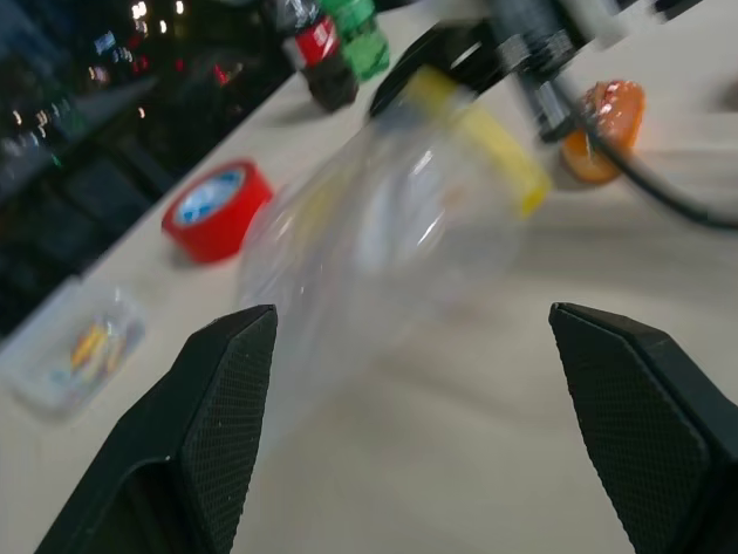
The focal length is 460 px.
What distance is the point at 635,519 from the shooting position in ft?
0.23

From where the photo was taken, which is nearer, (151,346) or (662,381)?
(662,381)

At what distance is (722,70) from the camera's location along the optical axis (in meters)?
0.32

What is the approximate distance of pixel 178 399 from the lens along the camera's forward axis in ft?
0.21

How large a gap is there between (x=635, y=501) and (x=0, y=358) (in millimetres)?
569

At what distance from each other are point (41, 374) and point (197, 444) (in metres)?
0.44

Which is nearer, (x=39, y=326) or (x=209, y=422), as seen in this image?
(x=209, y=422)

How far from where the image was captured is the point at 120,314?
41.3 cm

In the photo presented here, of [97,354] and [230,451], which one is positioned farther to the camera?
[97,354]

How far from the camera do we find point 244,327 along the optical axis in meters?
0.08

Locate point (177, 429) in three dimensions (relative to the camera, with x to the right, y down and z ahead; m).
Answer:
(-0.025, 0.020, 0.059)

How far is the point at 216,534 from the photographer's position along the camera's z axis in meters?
0.06

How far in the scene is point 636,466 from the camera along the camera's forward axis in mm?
70

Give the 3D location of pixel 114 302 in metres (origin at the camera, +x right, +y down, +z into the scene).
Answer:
(-0.244, 0.025, 0.436)

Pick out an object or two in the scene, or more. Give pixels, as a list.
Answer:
- bag (381, 231)

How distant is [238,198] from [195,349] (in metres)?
0.36

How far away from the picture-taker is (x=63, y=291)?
0.50 metres

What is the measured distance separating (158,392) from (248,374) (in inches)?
0.76
